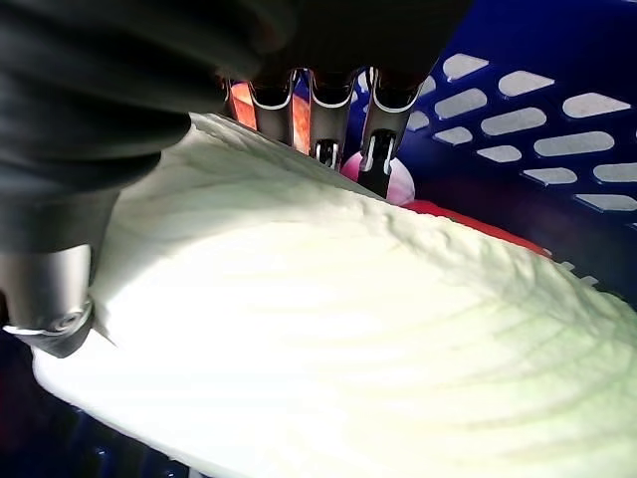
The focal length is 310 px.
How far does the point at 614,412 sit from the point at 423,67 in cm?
11.7

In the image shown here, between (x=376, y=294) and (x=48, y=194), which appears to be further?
(x=376, y=294)

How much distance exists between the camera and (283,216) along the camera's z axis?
0.370 ft

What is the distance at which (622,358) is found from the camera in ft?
0.339

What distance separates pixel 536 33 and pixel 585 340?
0.420 feet

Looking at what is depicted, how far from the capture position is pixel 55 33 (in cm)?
4.4

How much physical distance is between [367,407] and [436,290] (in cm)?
4.4

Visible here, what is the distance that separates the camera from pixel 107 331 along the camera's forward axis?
0.104 meters

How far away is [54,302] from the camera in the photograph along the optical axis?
0.272ft

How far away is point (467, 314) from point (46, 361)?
0.144m

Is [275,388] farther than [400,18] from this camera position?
Yes

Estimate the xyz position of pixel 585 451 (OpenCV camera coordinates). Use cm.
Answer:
(8.1, 5.7, 8.9)

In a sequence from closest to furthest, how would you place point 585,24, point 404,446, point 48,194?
point 48,194, point 404,446, point 585,24

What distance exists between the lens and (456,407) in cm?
9.3

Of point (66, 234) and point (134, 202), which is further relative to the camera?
point (134, 202)

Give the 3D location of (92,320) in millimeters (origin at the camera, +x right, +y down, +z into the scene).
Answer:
(-68, 21, 102)

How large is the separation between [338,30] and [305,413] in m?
0.102

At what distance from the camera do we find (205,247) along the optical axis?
0.349ft

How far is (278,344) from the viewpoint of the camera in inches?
3.80

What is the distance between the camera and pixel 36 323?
0.087 meters

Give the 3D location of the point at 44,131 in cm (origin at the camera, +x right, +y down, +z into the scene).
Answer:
(-4.4, -2.1, 5.3)

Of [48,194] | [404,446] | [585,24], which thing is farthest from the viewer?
[585,24]
